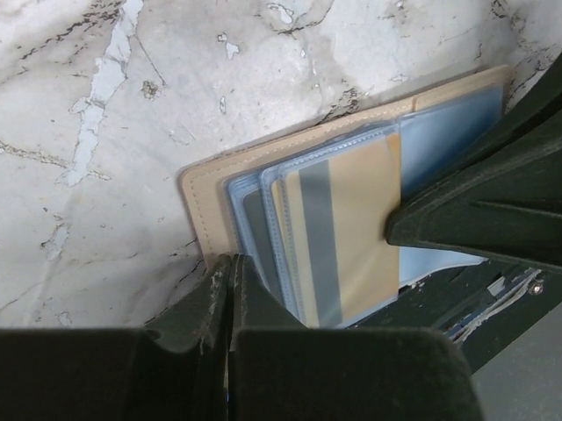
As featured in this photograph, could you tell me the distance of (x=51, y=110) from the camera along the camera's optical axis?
10.6 cm

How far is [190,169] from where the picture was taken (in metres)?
0.133

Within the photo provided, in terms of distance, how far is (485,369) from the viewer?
0.306 metres

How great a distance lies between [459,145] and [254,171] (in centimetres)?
10.3

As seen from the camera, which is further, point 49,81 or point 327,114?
point 327,114

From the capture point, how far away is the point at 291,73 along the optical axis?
14.1 centimetres

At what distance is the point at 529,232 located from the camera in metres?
0.165

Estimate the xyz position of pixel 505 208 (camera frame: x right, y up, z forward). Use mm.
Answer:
(89, 1, 158)

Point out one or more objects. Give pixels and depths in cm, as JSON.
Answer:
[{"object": "card holder", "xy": [198, 197], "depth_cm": 13.7}]

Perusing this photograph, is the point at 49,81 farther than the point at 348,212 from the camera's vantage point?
No

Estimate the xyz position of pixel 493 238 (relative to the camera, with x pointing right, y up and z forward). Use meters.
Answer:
(0.091, -0.012, 0.168)

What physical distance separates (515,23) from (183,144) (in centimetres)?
17.3

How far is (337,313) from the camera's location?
0.590 feet

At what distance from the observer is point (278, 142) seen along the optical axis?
14.5cm

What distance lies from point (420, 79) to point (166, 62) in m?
0.113

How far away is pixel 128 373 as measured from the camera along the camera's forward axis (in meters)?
0.030

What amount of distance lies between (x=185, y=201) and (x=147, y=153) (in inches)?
0.88

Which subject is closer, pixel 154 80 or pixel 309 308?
pixel 154 80
